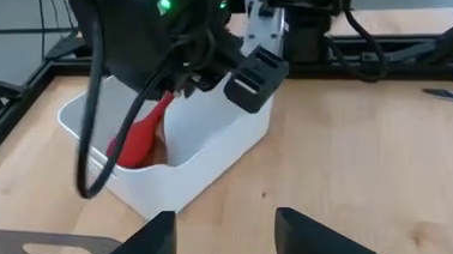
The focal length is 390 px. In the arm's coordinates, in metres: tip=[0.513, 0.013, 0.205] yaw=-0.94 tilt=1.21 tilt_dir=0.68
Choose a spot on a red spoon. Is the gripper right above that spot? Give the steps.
Red spoon: at (142, 134)
Spot straight below the gripper: below the image
Gap right in the image: about -0.074 m
Gap up in the image: about 0.234 m
Image right, in the arm's axes = (cos(yaw), sin(yaw)) = (cos(-0.94), sin(-0.94)) = (0.590, -0.808)
Image up, in the arm's axes = (-sin(yaw), cos(yaw)) = (0.808, 0.590)
Move = gap right * image right + gap up * image up = -0.074 * (0.590, -0.808) + 0.234 * (0.808, 0.590) = (0.145, 0.198) m
Goal = tip + move = (0.513, 0.013) + (0.145, 0.198) = (0.658, 0.211) m
Length of the move = sqrt(0.145^2 + 0.198^2) = 0.245 m
Lined up (within 0.02 m)? 0.245 >= 0.02, so no
